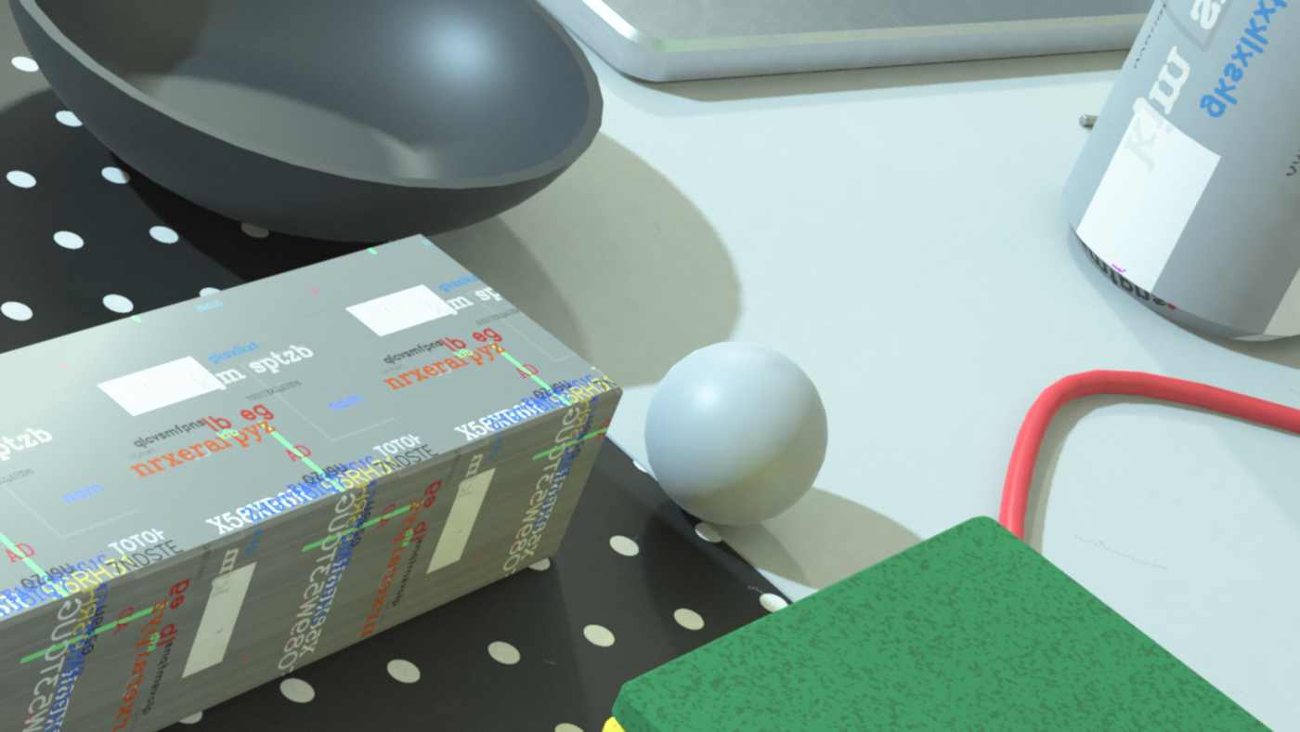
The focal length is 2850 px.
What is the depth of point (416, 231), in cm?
53.8
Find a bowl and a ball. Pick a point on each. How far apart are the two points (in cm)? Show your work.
Bowl: pixel (326, 104), depth ~ 59.7 cm
Ball: pixel (735, 433), depth ~ 50.2 cm
Gap across the image ~ 10.6 cm
Depth gap = 59.7 - 50.2 = 9.5 cm
Total distance = sqrt(gap across the image**2 + depth gap**2) = sqrt(10.6**2 + 9.5**2) = 14.2 cm
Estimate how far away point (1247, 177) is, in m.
0.637
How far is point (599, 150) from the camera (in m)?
0.632
